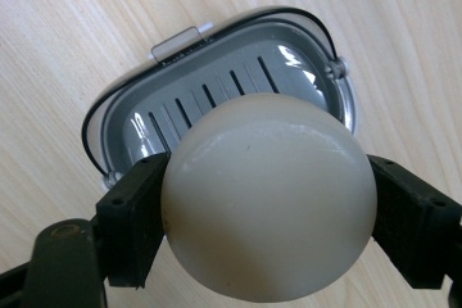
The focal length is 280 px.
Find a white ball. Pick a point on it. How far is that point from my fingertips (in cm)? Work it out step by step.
Where the fingertips would meet: at (261, 175), depth ≈ 11.2 cm
White ball: at (268, 204), depth ≈ 7.7 cm
Forward = object depth - fingertip depth = 7.7 - 11.2 = -3.5 cm
Right of the fingertips ≈ -0.1 cm
Down from the fingertips ≈ 0.6 cm
Total distance = sqrt(forward^2 + right^2 + down^2) = sqrt((-3.5)^2 + (-0.1)^2 + 0.6^2) = 3.6 cm
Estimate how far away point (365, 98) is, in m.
0.186
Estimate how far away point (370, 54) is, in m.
0.178
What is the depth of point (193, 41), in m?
0.160
